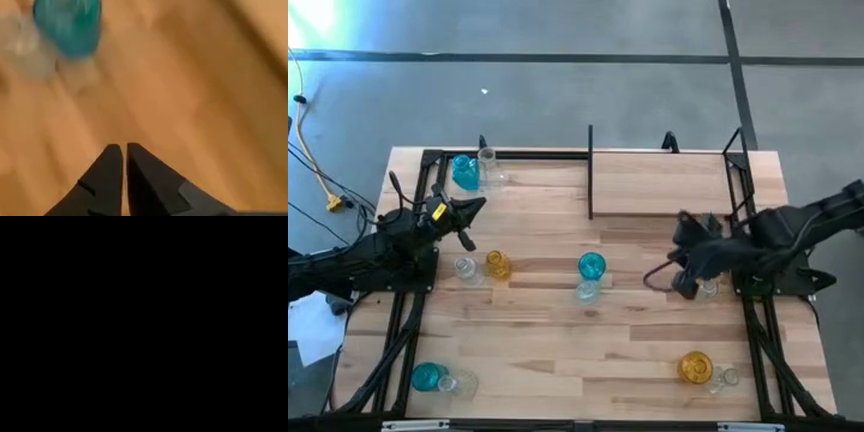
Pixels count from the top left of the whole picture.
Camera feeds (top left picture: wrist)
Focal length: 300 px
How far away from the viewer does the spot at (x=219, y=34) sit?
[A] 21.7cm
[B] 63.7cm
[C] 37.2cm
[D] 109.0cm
[C] 37.2cm
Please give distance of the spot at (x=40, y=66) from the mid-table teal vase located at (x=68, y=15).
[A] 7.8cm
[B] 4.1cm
[A] 7.8cm
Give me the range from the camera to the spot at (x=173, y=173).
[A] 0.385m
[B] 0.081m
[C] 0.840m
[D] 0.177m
[B] 0.081m
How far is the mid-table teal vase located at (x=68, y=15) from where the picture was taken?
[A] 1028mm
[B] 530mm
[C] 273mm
[C] 273mm
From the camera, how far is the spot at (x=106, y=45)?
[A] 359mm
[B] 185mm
[A] 359mm
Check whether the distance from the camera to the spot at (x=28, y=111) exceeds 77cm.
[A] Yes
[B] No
[B] No
